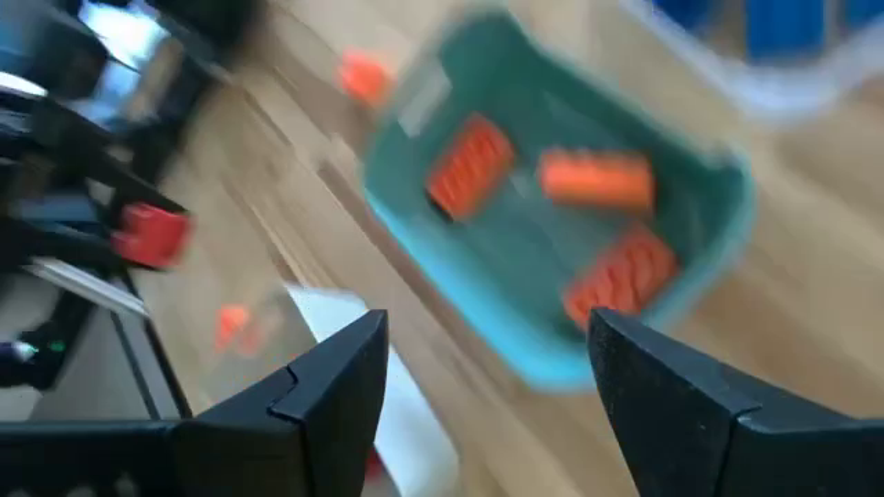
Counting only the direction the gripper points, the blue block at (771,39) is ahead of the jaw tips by 17.9 centimetres.
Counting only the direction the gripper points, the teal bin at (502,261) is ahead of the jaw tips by 20.8 centimetres.
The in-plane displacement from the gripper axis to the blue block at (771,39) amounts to 16.9 centimetres right and 7.9 centimetres up.
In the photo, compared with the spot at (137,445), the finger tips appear higher.
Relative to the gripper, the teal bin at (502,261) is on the right.
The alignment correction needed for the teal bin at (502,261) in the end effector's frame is 2.7 centimetres right and 6.7 centimetres down.
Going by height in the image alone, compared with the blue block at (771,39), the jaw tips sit lower.
